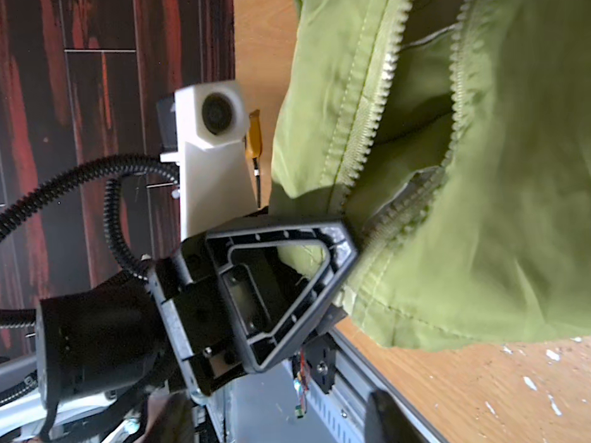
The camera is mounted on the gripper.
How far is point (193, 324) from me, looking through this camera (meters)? 0.198 m
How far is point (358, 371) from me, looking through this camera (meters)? 0.487 m
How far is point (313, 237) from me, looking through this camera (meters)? 0.172 m
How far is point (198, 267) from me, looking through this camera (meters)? 0.202 m
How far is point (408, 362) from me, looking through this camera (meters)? 0.414 m
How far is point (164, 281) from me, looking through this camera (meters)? 0.202 m
